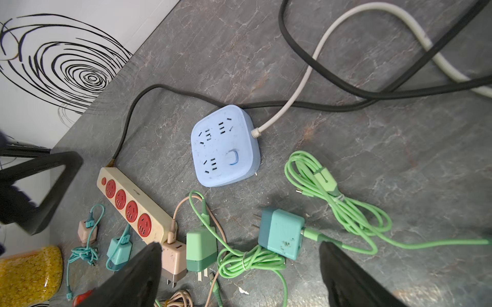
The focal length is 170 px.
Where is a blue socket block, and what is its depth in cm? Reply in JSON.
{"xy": [226, 146], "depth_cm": 23.5}
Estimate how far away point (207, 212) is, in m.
0.264
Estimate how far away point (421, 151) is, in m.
0.164
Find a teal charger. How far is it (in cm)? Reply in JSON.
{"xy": [282, 237], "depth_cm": 19.1}
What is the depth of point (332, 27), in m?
0.210
